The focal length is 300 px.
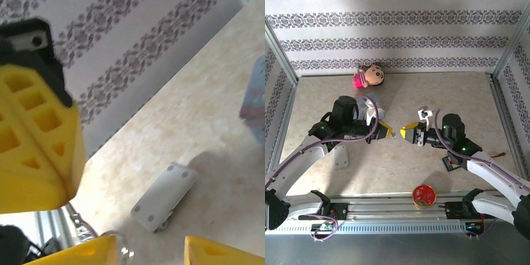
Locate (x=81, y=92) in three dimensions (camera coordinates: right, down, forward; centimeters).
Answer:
(-12.5, -10.0, 73.9)

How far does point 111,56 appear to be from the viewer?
0.734 m

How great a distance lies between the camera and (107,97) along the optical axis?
766 mm

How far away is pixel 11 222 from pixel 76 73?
1.314 feet

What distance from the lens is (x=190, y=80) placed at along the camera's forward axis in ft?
2.171

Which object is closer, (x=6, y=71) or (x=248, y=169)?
(x=6, y=71)

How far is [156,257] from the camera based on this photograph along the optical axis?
40.2cm

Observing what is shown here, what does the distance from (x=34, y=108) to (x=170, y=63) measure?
2.317 ft

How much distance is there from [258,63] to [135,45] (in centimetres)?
39.2

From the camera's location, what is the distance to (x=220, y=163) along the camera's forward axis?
0.439 m

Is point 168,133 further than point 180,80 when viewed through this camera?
No

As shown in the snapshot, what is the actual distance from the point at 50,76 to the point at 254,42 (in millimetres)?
569

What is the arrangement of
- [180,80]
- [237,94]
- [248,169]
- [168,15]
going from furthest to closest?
1. [168,15]
2. [180,80]
3. [237,94]
4. [248,169]

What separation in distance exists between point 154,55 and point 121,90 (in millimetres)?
126

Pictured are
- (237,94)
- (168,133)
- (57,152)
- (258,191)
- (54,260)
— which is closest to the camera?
(54,260)

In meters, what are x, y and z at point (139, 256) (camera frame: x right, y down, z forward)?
(0.010, 0.178, 0.423)

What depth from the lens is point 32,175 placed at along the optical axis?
0.107m

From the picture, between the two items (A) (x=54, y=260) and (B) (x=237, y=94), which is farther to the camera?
(B) (x=237, y=94)

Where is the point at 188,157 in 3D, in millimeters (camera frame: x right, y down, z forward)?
(94, 41, 495)

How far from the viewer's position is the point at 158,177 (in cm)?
46.7

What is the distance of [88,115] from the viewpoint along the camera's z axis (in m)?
0.765

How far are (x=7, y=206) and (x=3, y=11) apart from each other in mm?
615

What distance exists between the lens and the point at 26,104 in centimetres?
12.5
